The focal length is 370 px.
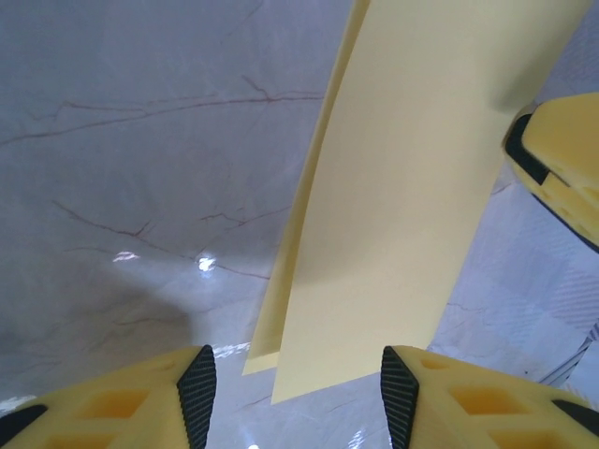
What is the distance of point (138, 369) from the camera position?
0.245ft

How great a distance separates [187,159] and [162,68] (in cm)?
1.7

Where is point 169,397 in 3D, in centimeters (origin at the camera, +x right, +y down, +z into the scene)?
(-2.2, 3.0, 6.5)

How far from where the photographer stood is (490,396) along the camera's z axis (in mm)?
68

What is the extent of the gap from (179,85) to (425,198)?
9.3cm

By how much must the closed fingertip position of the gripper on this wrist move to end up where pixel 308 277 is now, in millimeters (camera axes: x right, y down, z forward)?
(3, -20, 19)

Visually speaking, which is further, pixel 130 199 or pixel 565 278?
pixel 565 278

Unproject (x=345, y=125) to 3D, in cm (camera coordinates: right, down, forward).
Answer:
(1.3, -2.6, 9.4)

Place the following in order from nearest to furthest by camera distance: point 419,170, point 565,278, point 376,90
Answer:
point 376,90, point 419,170, point 565,278

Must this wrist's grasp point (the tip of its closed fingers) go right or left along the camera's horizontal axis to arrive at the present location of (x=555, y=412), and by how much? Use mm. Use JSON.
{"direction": "right", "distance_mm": 41}

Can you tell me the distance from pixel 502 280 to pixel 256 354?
0.163 m

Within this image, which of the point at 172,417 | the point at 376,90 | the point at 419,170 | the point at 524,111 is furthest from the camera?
the point at 524,111

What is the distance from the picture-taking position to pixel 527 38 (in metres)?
0.122

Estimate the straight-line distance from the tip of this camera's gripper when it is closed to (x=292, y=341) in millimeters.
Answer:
29

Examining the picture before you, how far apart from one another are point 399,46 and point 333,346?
10.2cm

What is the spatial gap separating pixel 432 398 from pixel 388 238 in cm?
7.0

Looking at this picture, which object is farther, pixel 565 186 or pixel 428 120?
pixel 565 186

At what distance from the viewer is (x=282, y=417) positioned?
0.456 feet

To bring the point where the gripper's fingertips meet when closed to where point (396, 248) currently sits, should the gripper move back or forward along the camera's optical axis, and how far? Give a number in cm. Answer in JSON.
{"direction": "forward", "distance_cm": 3.9}

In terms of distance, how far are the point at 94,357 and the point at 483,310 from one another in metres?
0.207

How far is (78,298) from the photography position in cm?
7.4

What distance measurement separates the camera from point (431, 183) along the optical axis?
0.127 meters

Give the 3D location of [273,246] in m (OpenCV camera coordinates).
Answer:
(-0.005, 0.006, 0.098)

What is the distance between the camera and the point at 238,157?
0.081m

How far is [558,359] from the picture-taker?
454 mm

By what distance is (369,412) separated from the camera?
18.4 centimetres

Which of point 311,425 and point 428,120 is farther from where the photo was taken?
point 311,425
